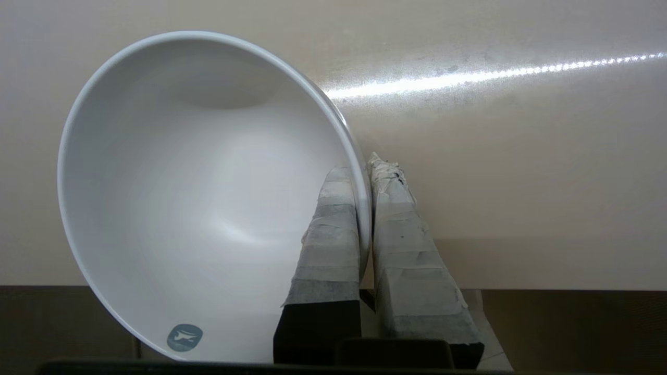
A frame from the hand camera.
Input: Please report the distance between the lens and the spot at pixel (x=634, y=23). A rough figure will do. Don't use digits.
Output: Seventeen centimetres
Input: Which object has the greater depth, the spot at pixel (x=632, y=67) or the spot at pixel (x=57, y=42)?
Output: The spot at pixel (x=57, y=42)
Input: Let me know the depth of the spot at pixel (x=384, y=24). A rough figure will do. Don't use digits.
Output: Nineteen centimetres
Input: How far does the spot at pixel (x=599, y=101) sit from the spot at pixel (x=634, y=23)? A rough figure will do. Don't use digits.
Output: Four centimetres
